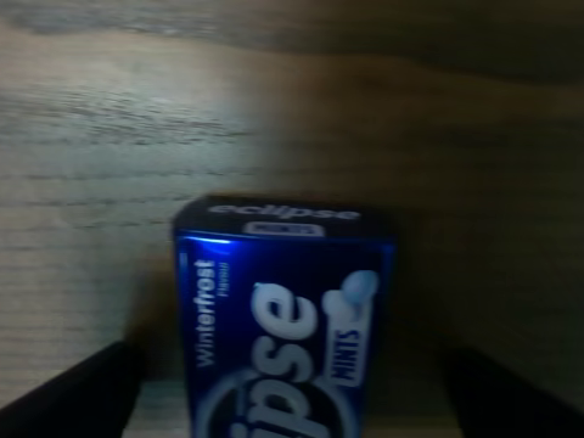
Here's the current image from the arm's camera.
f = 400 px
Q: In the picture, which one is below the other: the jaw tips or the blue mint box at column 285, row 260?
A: the jaw tips
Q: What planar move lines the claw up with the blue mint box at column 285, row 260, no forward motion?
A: left by 0.2 centimeters, then up by 3.7 centimeters
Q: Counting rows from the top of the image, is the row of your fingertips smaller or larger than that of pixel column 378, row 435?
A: smaller
